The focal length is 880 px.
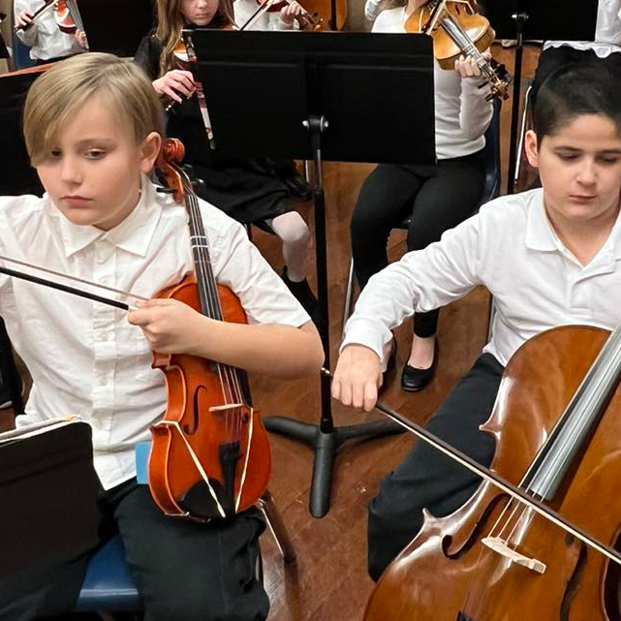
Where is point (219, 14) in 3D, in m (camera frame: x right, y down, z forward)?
(-0.28, -0.90, 2.66)

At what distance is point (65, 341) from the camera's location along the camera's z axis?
5.00 feet

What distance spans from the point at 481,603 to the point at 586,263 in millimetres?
662

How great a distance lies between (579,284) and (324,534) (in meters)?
0.86

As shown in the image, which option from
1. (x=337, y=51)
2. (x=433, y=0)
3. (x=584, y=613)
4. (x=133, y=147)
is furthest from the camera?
(x=433, y=0)

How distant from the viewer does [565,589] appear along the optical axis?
4.05ft

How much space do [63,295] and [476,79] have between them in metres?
1.47

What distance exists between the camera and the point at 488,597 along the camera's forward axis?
1274mm

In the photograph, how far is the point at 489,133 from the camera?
2.69 m

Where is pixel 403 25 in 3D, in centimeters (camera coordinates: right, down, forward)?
(28, -87, 261)

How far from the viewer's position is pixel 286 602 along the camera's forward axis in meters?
1.90

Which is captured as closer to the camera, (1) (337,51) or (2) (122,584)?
(2) (122,584)

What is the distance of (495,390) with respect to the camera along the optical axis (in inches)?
67.9

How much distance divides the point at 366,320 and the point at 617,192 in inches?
20.8

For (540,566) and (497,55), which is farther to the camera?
(497,55)

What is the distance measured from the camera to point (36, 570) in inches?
56.0

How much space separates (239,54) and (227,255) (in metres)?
0.57

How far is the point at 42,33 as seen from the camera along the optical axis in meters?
3.36

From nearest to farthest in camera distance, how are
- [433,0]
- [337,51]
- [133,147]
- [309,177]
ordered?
1. [133,147]
2. [337,51]
3. [433,0]
4. [309,177]

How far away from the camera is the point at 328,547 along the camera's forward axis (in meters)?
2.03

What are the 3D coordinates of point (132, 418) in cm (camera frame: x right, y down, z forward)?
(-30, 18, 154)

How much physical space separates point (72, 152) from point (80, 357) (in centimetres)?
35

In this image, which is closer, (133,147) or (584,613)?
(584,613)
